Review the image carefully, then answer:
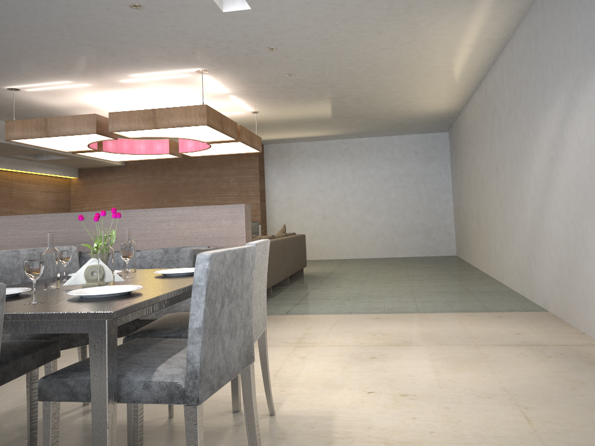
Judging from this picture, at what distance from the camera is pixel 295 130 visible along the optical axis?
9702 millimetres

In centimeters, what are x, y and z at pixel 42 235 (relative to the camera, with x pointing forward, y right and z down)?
(519, -249, 12)

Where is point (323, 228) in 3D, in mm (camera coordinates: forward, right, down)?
(11119, 539, 101)

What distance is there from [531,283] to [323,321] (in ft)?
6.59

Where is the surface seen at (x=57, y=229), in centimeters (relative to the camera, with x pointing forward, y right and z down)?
(517, -234, 6)

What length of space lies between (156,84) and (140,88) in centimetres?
26

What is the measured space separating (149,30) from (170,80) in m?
1.58

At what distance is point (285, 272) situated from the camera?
6506 millimetres

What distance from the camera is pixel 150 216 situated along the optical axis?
500 centimetres

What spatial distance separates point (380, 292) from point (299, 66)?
2.64 m

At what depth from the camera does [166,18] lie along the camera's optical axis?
4.14m

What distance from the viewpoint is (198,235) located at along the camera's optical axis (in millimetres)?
4915

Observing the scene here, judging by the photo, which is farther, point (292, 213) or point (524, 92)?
point (292, 213)

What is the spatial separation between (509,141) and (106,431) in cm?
498

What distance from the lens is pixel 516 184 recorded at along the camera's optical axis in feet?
17.0

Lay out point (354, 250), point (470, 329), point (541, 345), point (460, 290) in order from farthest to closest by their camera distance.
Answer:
1. point (354, 250)
2. point (460, 290)
3. point (470, 329)
4. point (541, 345)

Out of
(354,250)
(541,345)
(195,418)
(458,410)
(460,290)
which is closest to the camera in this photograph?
(195,418)

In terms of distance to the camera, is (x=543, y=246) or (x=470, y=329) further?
(x=543, y=246)

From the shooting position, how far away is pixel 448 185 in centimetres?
1066

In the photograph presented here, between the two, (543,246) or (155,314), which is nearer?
(155,314)

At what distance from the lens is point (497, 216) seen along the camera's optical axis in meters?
6.23

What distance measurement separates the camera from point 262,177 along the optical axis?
11.1 meters

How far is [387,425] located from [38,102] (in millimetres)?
6335
